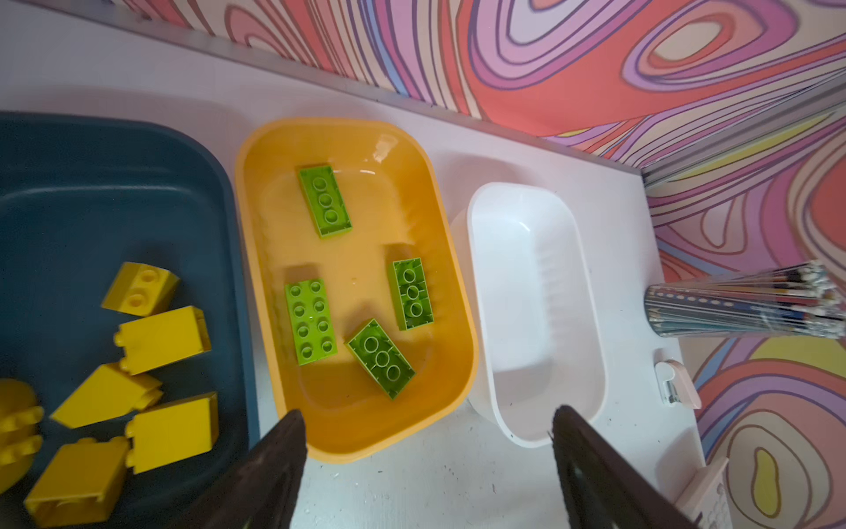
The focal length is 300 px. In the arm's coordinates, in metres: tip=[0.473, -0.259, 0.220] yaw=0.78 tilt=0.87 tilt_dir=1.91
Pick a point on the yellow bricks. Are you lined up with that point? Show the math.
Yellow bricks: pixel (162, 338)
Spot straight below the gripper: (323, 385)
Offset right in the picture ~ -0.110 m
Offset up in the picture ~ 0.033 m
Picture right, in the arm's axes = (cos(yaw), sin(yaw)) = (cos(0.78), sin(0.78)) = (0.711, 0.703)
Picture up, in the arm's axes = (-sin(yaw), cos(yaw)) = (-0.703, 0.711)
Move = offset right * picture right + offset up * picture up = -0.110 * (0.711, 0.703) + 0.033 * (-0.703, 0.711) = (-0.101, -0.054) m
Target = tip + move = (0.473, -0.259) + (-0.101, -0.054) = (0.372, -0.313) m
Length of the move = sqrt((-0.101)**2 + (-0.054)**2) = 0.115 m
Lined up (within 0.02 m)? 0.115 >= 0.02, so no
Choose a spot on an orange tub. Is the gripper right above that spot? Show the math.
Orange tub: pixel (357, 256)
Spot straight below the gripper: (323, 385)
Offset right in the picture ~ 0.022 m
Offset up in the picture ~ 0.113 m
Picture right, in the arm's axes = (cos(yaw), sin(yaw)) = (cos(0.78), sin(0.78)) = (0.711, 0.703)
Picture up, in the arm's axes = (-sin(yaw), cos(yaw)) = (-0.703, 0.711)
Move = offset right * picture right + offset up * picture up = 0.022 * (0.711, 0.703) + 0.113 * (-0.703, 0.711) = (-0.064, 0.096) m
Target = tip + move = (0.473, -0.259) + (-0.064, 0.096) = (0.409, -0.163) m
Length of the move = sqrt((-0.064)**2 + 0.096**2) = 0.115 m
Lined up (within 0.02 m)? 0.115 >= 0.02, so no
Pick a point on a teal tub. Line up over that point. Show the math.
Teal tub: pixel (115, 183)
Spot straight below the gripper: (323, 385)
Offset right in the picture ~ -0.165 m
Offset up in the picture ~ 0.141 m
Picture right, in the arm's axes = (cos(yaw), sin(yaw)) = (cos(0.78), sin(0.78)) = (0.711, 0.703)
Picture up, in the arm's axes = (-sin(yaw), cos(yaw)) = (-0.703, 0.711)
Move = offset right * picture right + offset up * picture up = -0.165 * (0.711, 0.703) + 0.141 * (-0.703, 0.711) = (-0.216, -0.016) m
Target = tip + move = (0.473, -0.259) + (-0.216, -0.016) = (0.257, -0.275) m
Length of the move = sqrt((-0.216)**2 + (-0.016)**2) = 0.217 m
Lined up before the move (within 0.02 m)? 0.217 >= 0.02, so no
